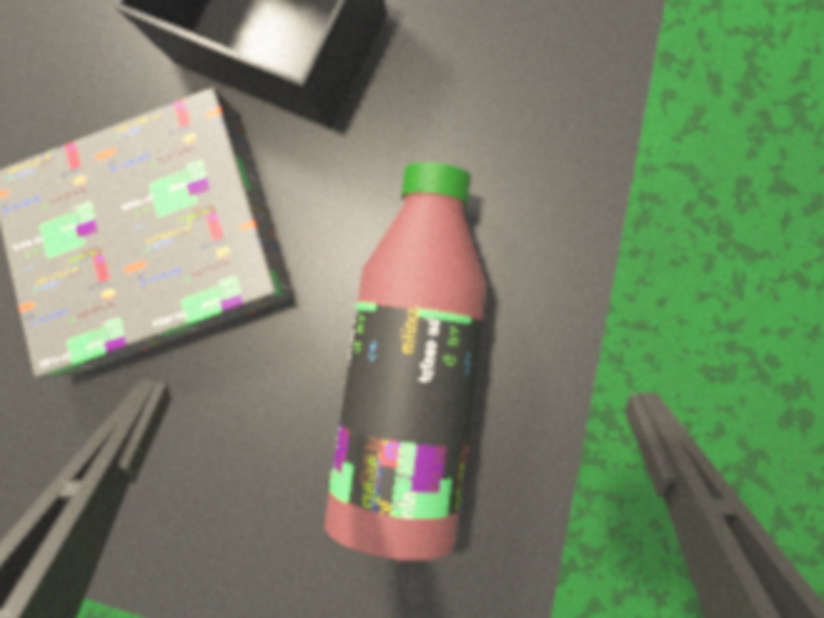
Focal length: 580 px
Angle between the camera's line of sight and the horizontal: 84 degrees
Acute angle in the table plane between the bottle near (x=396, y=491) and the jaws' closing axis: 83 degrees
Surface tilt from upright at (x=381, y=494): 84 degrees
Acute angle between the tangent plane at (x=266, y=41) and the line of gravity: 90 degrees
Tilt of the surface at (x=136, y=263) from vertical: 90 degrees
